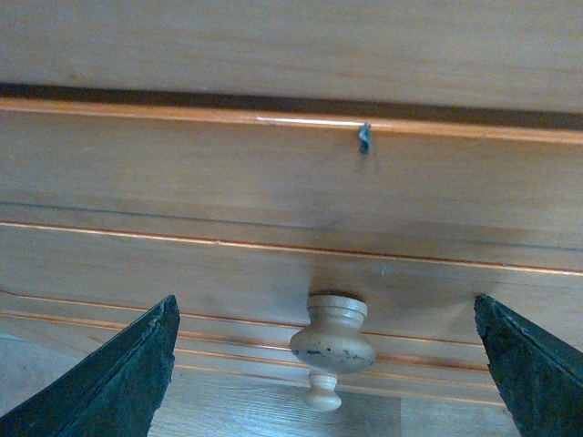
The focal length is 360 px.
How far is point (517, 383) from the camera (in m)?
0.08
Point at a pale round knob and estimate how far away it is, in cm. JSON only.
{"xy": [332, 339], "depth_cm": 9.4}
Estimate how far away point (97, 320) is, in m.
0.17
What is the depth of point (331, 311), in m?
0.10
